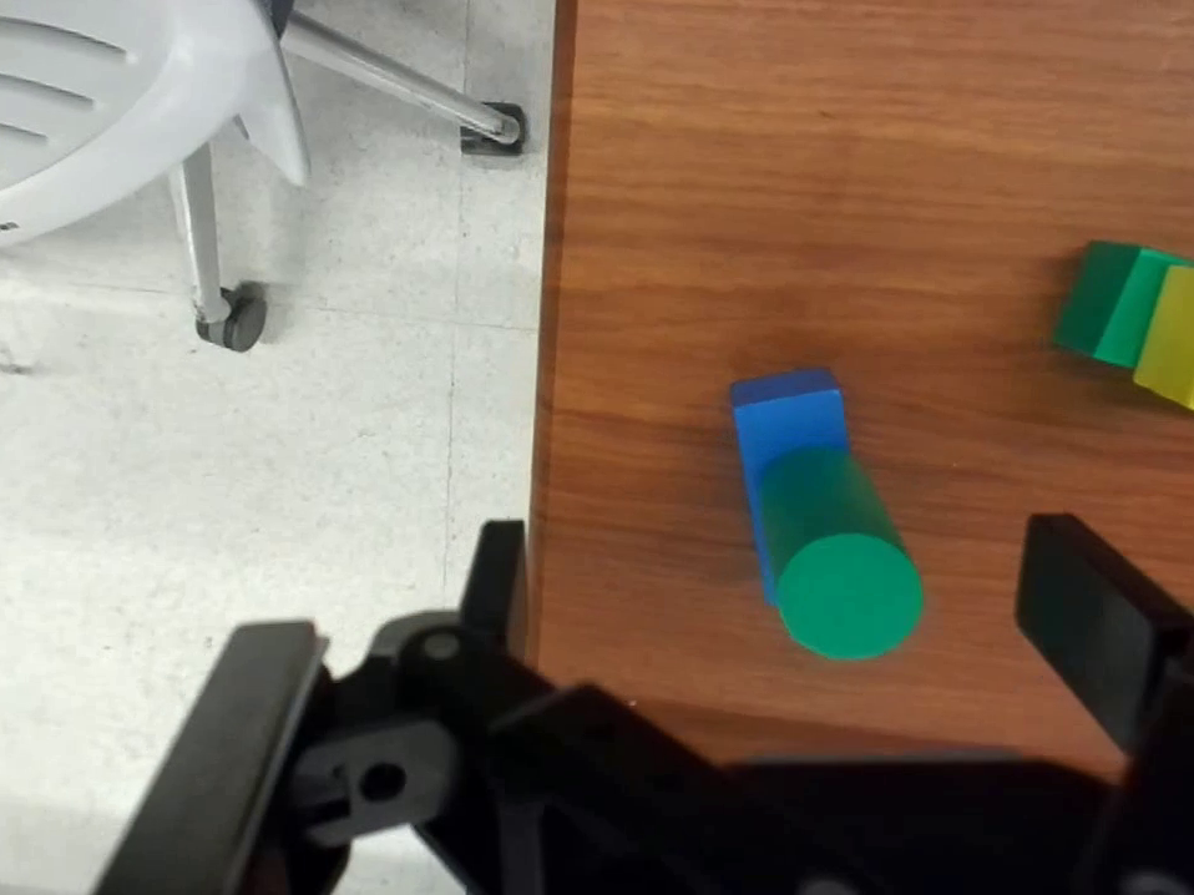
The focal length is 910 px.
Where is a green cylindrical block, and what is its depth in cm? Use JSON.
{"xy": [843, 559], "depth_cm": 18.2}
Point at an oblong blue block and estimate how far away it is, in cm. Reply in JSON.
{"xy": [793, 421], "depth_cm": 23.8}
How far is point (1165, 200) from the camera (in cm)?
24.3
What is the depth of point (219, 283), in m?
1.073
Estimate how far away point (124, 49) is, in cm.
46.2
